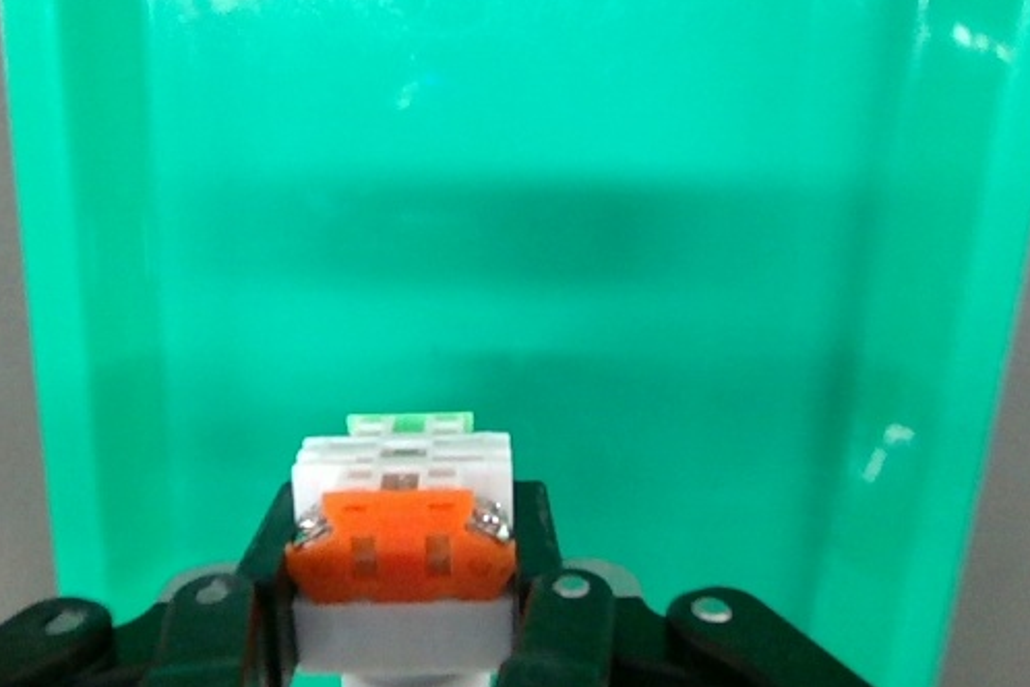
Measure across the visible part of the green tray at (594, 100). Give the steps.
True size: about 26.0 cm
Opposite edges: (23, 233), (1028, 233)
Size in the image = 1028 - 23 = 1005 px
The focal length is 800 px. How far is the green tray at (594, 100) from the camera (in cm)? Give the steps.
Depth = focal length * true size / size in the image = 800 * 26.0 / 1005 = 20.7 cm
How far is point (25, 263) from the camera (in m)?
0.20
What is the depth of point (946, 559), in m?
0.23
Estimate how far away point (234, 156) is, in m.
0.23
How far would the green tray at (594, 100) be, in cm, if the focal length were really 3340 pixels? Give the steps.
Depth = focal length * true size / size in the image = 3340 * 26.0 / 1005 = 86.4 cm
